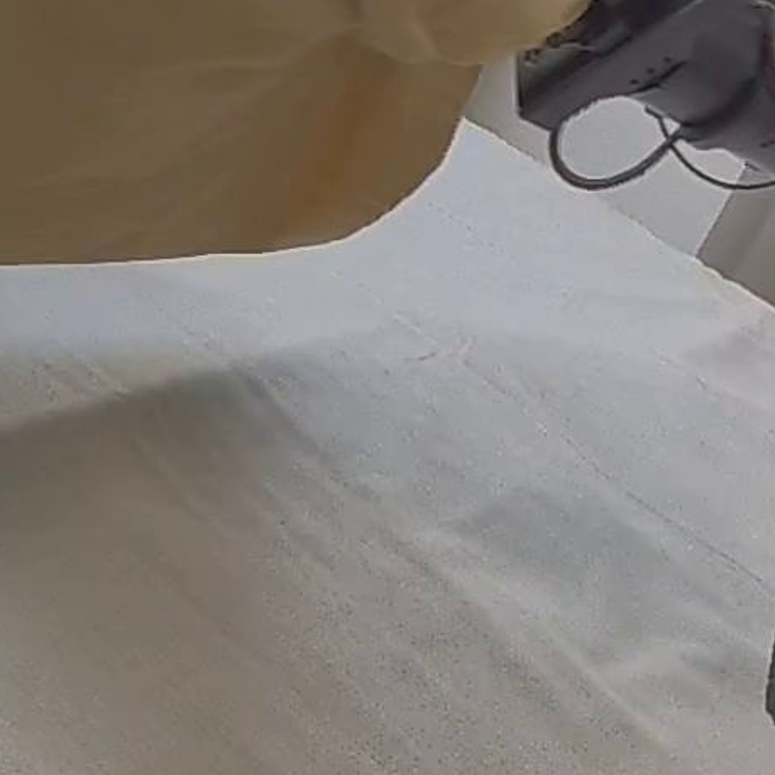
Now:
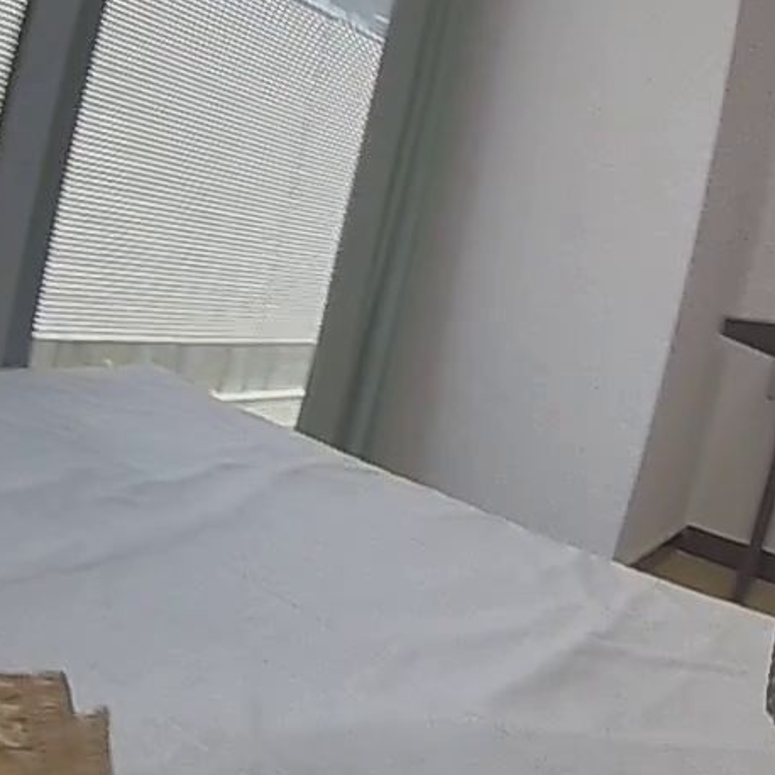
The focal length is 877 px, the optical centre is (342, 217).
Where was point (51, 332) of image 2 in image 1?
out of view
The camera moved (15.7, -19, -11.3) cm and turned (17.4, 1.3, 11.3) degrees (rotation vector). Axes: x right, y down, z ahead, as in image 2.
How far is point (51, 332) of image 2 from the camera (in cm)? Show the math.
Same point in image 1: out of view, so can't triangulate
Depth ≈ 169.4 cm
